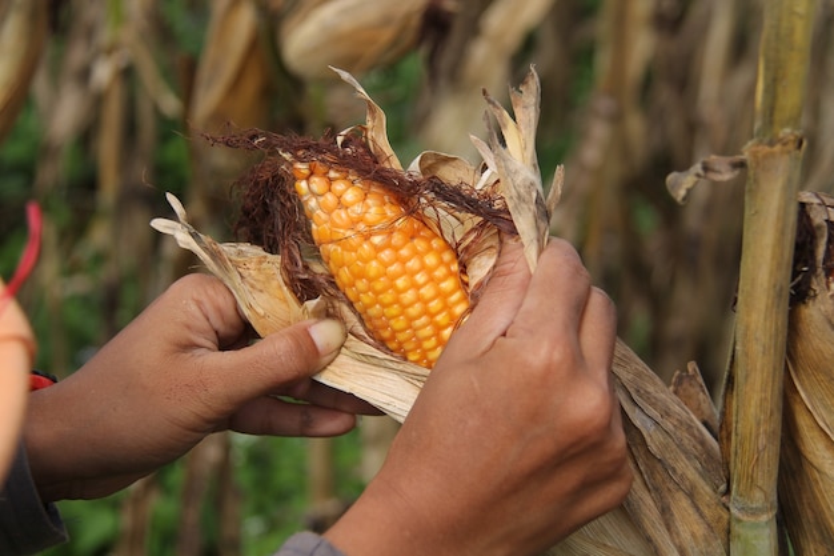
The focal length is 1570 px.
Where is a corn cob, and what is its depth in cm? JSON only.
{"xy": [383, 260], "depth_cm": 65.3}
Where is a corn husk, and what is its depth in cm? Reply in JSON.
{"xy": [396, 383], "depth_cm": 66.4}
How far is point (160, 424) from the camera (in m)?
0.675
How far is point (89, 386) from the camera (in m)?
0.687
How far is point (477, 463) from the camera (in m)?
0.561
